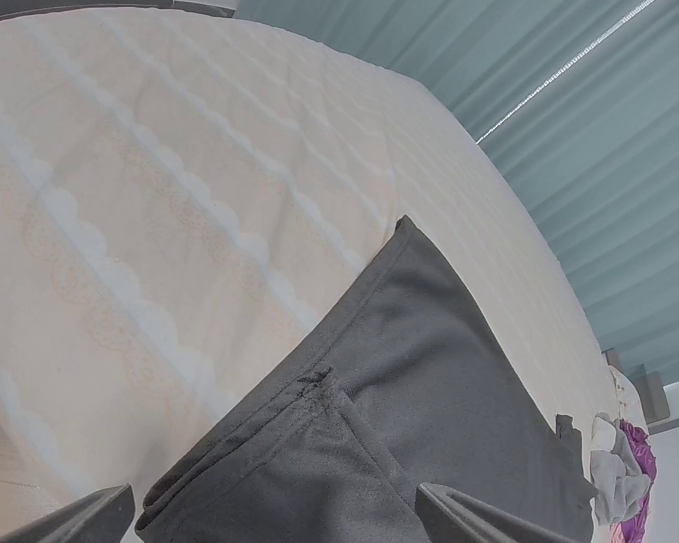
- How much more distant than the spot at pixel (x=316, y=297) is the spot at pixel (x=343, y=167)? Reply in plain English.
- Roughly 12 centimeters.
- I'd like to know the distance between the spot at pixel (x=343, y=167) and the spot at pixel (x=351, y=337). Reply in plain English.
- 19 centimeters or so.
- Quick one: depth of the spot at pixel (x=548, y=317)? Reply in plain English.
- About 60 centimeters from the camera.
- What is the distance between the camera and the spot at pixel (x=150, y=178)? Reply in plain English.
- 17 centimeters or so.
